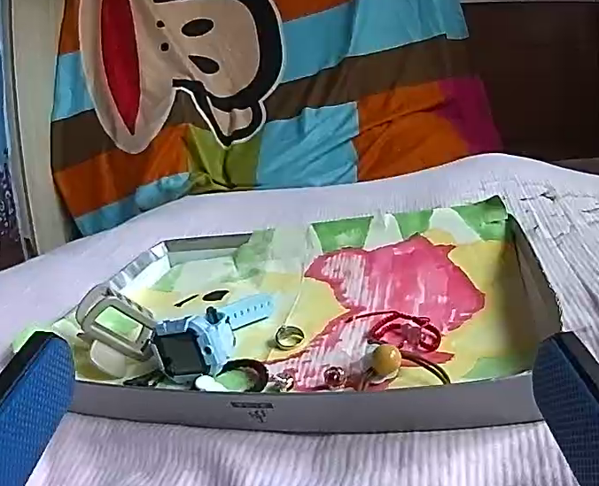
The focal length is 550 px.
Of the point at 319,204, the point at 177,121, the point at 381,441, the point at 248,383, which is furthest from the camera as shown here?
the point at 177,121

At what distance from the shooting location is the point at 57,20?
149.2cm

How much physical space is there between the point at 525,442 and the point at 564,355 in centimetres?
17.6

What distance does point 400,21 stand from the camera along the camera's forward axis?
1.518 m

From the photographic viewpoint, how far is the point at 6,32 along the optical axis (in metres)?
1.294

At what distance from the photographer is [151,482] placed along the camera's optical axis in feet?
0.903

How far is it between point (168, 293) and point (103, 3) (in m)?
1.388

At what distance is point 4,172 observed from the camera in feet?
4.234

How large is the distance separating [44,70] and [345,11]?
0.944 meters

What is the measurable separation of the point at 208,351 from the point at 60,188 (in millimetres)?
1424

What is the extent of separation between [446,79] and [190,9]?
2.731 feet

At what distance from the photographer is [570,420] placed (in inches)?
3.65

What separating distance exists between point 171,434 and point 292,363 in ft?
0.312

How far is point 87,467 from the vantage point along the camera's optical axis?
11.57 inches

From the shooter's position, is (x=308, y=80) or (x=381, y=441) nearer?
(x=381, y=441)

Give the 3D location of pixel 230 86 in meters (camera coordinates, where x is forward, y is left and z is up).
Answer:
(1.600, 0.210, 0.474)

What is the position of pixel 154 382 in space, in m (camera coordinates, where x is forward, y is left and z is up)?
(0.352, 0.097, -0.096)

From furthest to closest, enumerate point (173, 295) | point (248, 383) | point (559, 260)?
point (173, 295) → point (559, 260) → point (248, 383)

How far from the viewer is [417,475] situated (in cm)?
24.2

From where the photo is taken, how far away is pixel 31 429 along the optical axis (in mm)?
92

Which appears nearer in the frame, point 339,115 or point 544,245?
point 544,245

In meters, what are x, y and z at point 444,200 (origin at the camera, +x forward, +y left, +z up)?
(0.572, -0.156, 0.044)

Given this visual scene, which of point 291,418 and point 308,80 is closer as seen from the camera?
point 291,418
